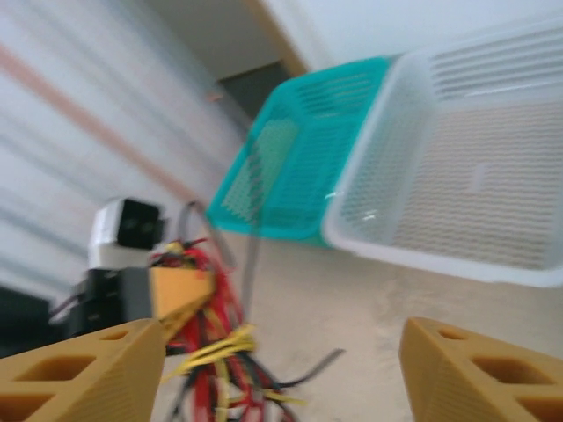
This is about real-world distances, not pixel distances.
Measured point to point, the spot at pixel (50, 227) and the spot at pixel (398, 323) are 639 mm apart.
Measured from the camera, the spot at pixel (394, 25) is 591 mm away.
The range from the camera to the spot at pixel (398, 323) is 428 mm.
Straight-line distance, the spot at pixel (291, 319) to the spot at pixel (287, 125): 406 mm.
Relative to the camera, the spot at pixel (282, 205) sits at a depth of 674 mm.
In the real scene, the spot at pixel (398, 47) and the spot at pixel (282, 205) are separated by 359 mm, point to point.
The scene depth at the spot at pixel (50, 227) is 658 mm.
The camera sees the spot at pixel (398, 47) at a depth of 626 mm.
